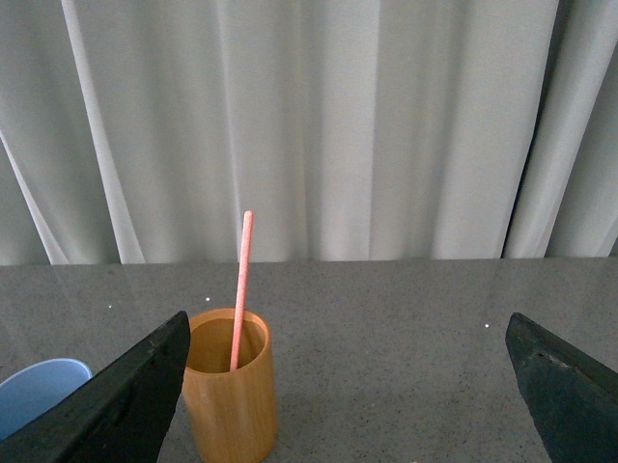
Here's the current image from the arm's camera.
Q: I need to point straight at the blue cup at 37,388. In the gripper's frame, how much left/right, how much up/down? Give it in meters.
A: Left 0.24 meters, then down 0.21 meters.
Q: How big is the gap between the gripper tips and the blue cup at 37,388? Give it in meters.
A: 0.35 meters.
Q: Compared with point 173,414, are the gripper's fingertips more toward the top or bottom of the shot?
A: Top.
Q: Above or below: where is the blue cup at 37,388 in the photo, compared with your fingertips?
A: Below.
